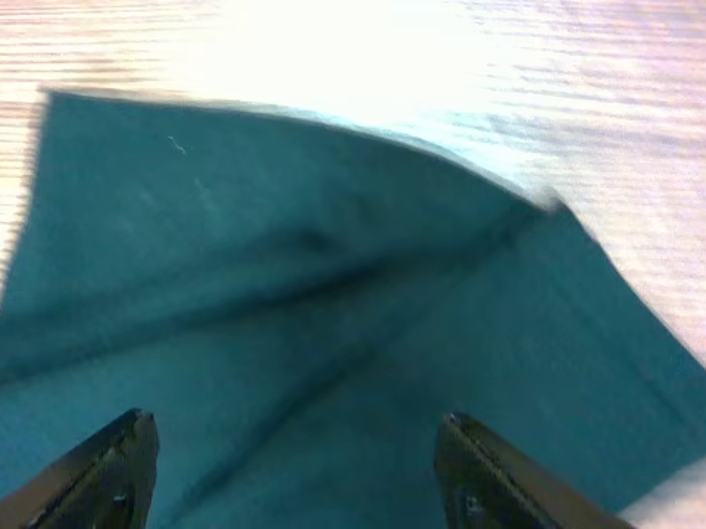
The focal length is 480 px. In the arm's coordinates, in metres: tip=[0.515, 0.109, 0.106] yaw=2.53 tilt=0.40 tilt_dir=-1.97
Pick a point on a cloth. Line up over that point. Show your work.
Cloth: at (314, 294)
Spot straight below the gripper: (317, 337)
Offset right in the picture ≈ -0.001 m
Offset up in the picture ≈ 0.017 m
Picture right, in the arm's axes = (cos(yaw), sin(yaw)) = (cos(2.53), sin(2.53)) = (-0.819, 0.574)
Picture up, in the arm's axes = (-sin(yaw), cos(yaw)) = (-0.574, -0.819)
Move = offset right * picture right + offset up * picture up = -0.001 * (-0.819, 0.574) + 0.017 * (-0.574, -0.819) = (-0.009, -0.014) m
Target = tip + move = (0.515, 0.109) + (-0.009, -0.014) = (0.506, 0.095) m
Length of the move = sqrt((-0.009)^2 + (-0.014)^2) = 0.017 m
Lined up already (within 0.02 m)? 0.017 < 0.02, so yes
